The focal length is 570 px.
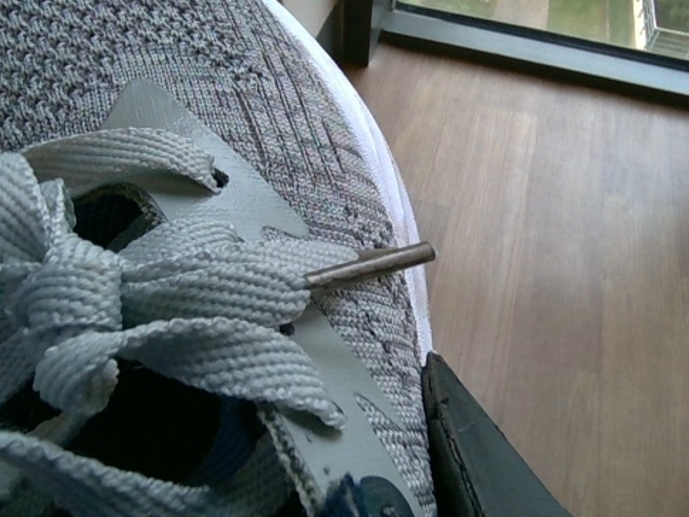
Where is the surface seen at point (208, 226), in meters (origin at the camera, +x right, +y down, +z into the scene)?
(-0.019, -0.004, 0.079)

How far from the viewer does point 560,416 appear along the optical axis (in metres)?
0.637

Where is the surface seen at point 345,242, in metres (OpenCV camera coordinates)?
(0.000, -0.003, 0.093)

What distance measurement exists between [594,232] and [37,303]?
2.726 ft

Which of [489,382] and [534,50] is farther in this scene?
[534,50]

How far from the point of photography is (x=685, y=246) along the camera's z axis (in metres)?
0.789

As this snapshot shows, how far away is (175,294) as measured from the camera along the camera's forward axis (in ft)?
0.225

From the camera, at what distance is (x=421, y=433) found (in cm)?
7.9

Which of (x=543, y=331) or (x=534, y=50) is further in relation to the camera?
(x=534, y=50)

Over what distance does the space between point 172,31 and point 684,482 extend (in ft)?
2.291

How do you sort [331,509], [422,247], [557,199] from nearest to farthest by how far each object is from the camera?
[331,509] → [422,247] → [557,199]

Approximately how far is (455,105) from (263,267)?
3.021ft

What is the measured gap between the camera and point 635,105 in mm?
976

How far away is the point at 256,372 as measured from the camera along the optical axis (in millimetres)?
66

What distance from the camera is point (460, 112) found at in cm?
92.5

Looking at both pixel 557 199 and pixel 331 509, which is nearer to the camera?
pixel 331 509

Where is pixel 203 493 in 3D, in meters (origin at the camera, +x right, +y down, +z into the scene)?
(-0.016, 0.027, 0.067)

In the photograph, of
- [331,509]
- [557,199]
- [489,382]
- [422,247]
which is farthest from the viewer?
[557,199]

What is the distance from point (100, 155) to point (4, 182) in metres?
0.012

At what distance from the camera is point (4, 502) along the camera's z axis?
73 millimetres

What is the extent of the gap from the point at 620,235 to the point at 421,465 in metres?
0.821

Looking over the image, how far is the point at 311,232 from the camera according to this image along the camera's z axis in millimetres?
91

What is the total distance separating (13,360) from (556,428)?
2.111 feet
